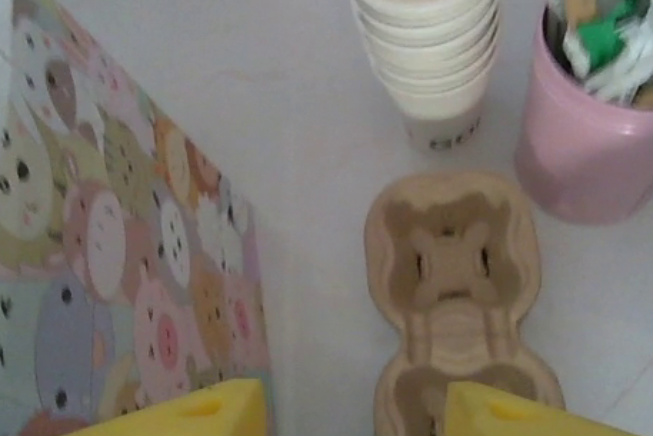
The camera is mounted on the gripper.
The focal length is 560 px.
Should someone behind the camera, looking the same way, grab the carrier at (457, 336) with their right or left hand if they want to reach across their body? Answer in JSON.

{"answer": "left"}

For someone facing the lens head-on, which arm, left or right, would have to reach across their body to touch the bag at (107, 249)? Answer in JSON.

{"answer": "left"}

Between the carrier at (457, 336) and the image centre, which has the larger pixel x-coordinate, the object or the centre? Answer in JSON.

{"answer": "the object"}

